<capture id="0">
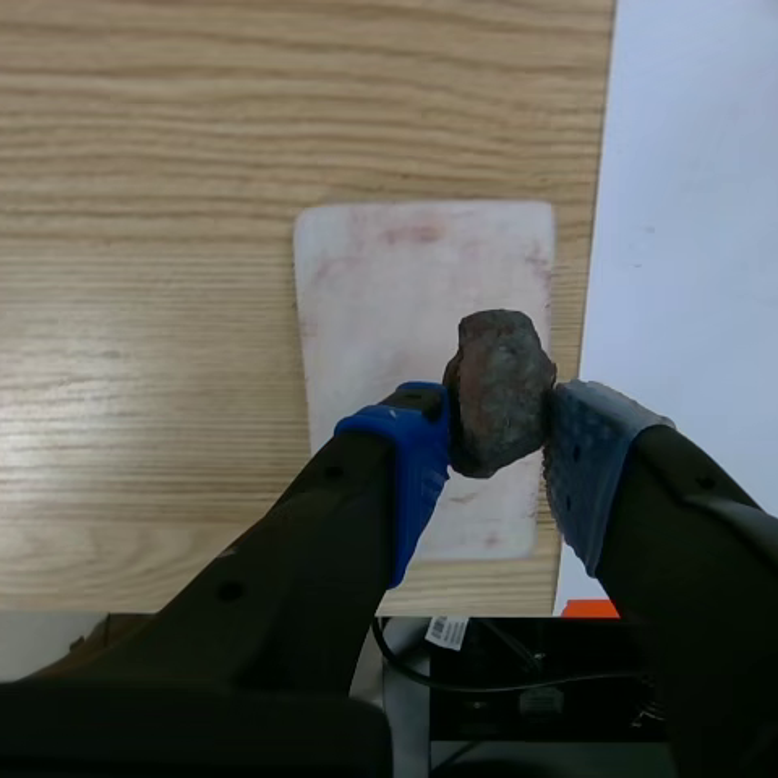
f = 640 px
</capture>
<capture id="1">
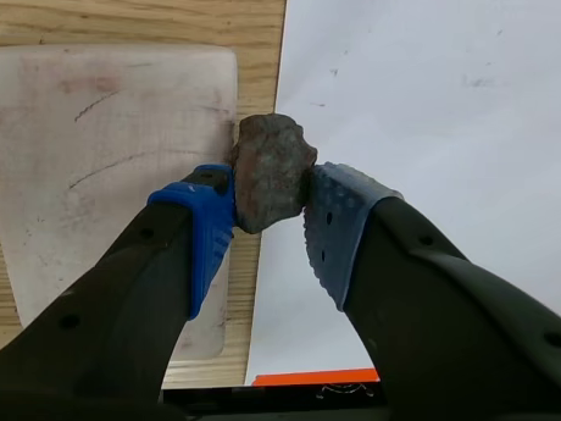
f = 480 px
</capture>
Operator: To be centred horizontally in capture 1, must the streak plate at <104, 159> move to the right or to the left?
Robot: right
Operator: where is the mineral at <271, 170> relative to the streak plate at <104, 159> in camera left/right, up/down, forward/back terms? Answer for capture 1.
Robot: 1.6 inches right / 0.1 inches down / 0.5 inches forward
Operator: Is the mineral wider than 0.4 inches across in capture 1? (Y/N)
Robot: Y
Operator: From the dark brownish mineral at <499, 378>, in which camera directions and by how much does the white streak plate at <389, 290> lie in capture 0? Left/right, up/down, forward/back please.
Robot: 0.9 inches left / 0.9 inches up / 1.0 inches forward
